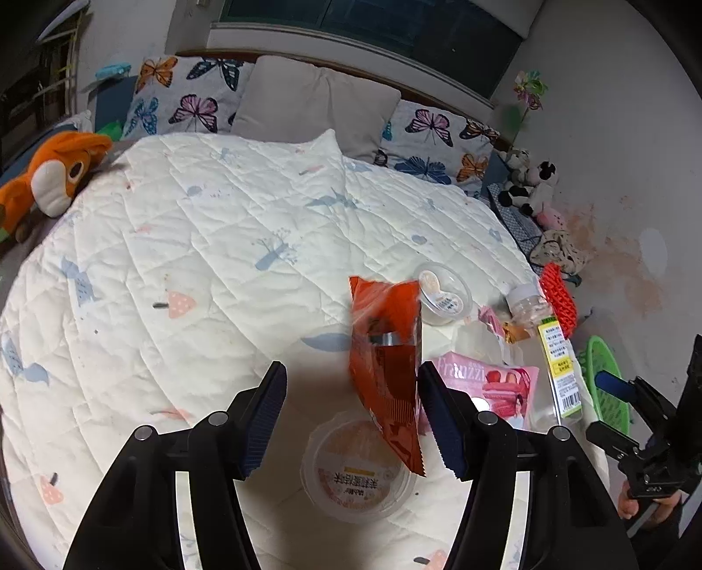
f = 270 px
viewer distance to the spot at pixel [273, 449]:
0.151 meters
the spot at pixel [188, 155] behind the spot at pixel [185, 243] (depth):
0.088 meters
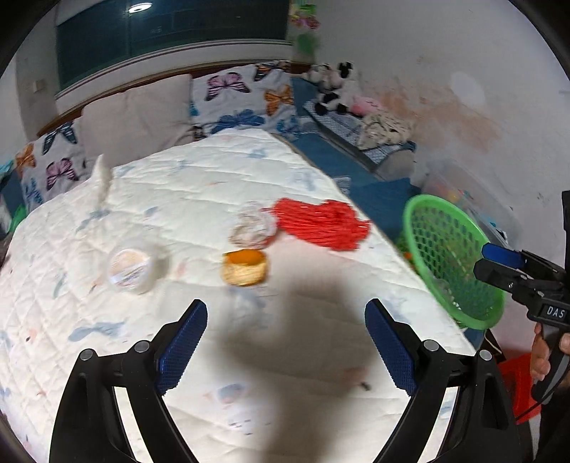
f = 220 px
viewer distance to the spot at pixel [183, 415]:
0.130 meters
the spot at pixel [114, 189] behind the spot at pixel [253, 381] (depth):
0.151 meters
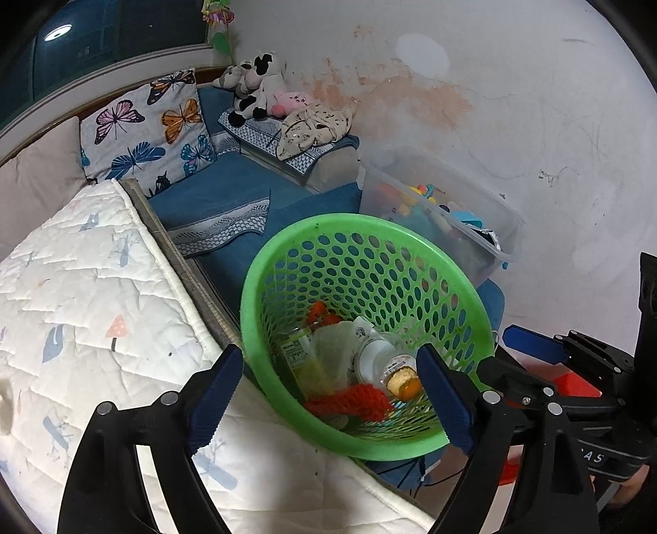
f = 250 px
viewer distance to the spot at pixel [370, 341]:
0.356 meters
the spot at pixel [256, 89] behind the spot at pixel [404, 193] (depth):
0.353 meters
